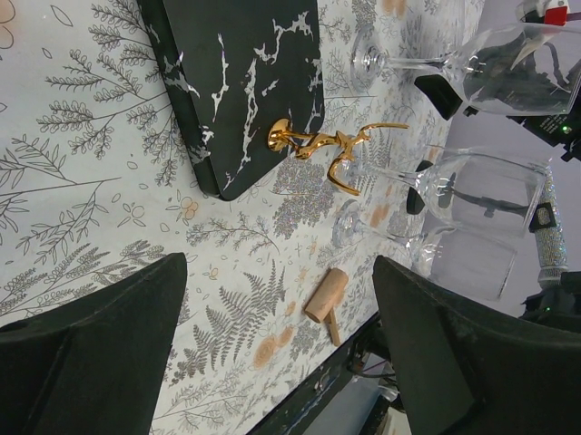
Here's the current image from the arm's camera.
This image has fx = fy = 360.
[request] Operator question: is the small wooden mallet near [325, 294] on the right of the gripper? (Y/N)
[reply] Y
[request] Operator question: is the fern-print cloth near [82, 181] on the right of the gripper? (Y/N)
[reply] N
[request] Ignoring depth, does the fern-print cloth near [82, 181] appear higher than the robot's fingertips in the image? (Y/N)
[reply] Y
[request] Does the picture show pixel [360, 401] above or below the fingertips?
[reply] below
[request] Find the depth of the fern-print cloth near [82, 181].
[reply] 183 millimeters
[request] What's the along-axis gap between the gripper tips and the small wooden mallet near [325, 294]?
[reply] 137 millimeters
